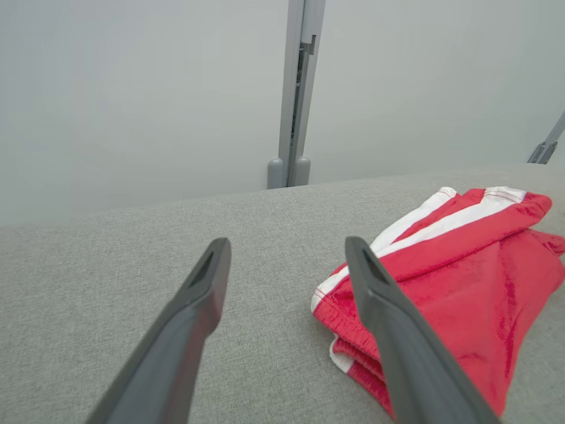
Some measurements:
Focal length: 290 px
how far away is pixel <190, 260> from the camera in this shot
27.4 cm.
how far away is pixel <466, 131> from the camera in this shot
85.8 cm.
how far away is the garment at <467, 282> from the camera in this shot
22.8 cm.
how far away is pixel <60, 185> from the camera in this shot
61.3 cm.
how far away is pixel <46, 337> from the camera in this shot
20.9 cm.
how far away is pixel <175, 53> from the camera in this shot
53.1 cm.
